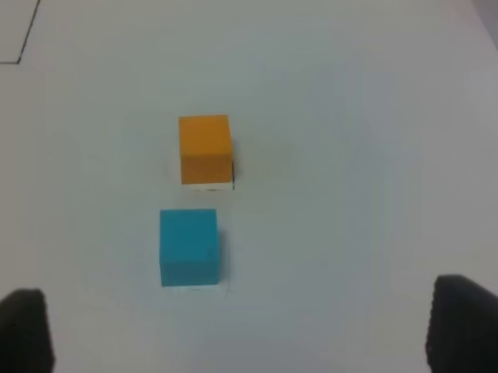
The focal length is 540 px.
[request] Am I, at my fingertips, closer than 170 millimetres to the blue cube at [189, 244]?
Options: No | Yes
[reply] No
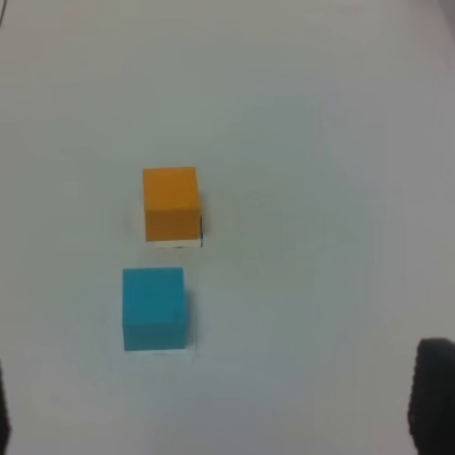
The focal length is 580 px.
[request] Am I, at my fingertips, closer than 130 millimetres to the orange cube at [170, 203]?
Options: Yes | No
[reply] No
